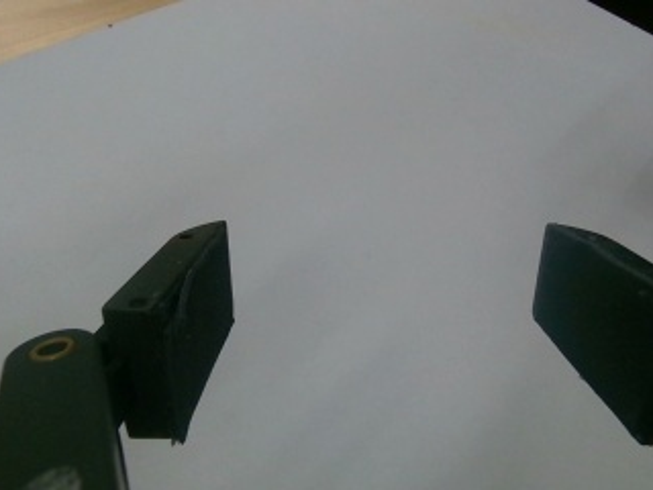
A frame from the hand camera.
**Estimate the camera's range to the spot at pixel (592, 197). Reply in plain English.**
The spot at pixel (592, 197) sits 289 mm from the camera.

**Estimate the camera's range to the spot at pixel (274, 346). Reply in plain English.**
The spot at pixel (274, 346) sits 208 mm from the camera.

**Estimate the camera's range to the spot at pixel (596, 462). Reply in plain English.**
The spot at pixel (596, 462) sits 195 mm from the camera.

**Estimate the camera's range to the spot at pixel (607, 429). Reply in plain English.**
The spot at pixel (607, 429) sits 204 mm from the camera.

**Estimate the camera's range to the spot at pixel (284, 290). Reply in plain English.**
The spot at pixel (284, 290) sits 224 mm from the camera.

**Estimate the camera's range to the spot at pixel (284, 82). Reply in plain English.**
The spot at pixel (284, 82) sits 311 mm from the camera.

